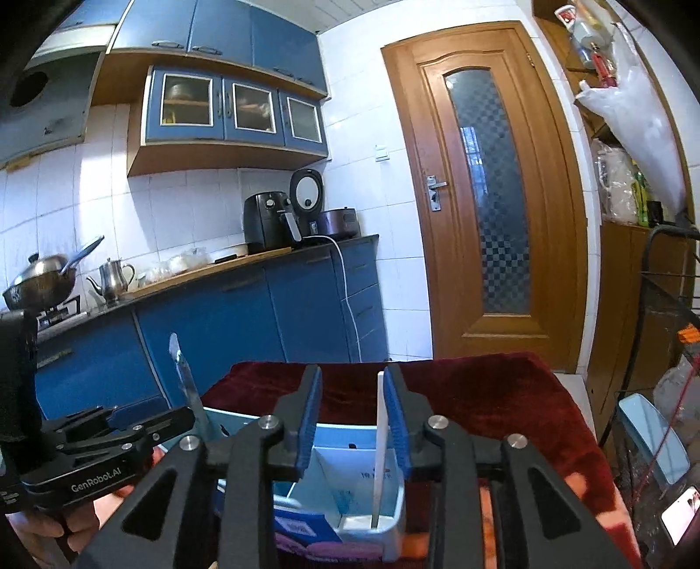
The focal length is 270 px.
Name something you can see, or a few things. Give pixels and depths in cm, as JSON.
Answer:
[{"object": "white-handled utensil", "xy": [379, 442], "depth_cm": 14.7}]

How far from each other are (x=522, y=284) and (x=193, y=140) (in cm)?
157.1

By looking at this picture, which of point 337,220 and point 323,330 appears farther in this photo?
point 337,220

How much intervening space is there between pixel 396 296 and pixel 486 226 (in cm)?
63.9

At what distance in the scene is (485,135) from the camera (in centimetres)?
96.6

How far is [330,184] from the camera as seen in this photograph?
1515 millimetres

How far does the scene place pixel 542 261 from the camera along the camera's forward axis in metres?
1.02

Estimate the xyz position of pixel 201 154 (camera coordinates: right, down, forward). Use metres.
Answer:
(-0.649, -0.652, 0.905)

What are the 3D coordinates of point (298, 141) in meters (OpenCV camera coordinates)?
(-0.280, -0.870, 1.229)

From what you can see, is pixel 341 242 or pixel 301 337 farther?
pixel 341 242

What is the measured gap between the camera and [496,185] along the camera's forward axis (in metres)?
1.03

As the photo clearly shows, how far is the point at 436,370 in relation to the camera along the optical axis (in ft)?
1.29

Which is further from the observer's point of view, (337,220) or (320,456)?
(337,220)

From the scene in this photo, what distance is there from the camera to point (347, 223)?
53.13 inches

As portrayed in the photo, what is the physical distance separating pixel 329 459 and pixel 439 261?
1256mm

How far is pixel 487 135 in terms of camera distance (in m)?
0.96

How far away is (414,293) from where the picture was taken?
1.46 metres

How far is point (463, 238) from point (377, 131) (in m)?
0.75
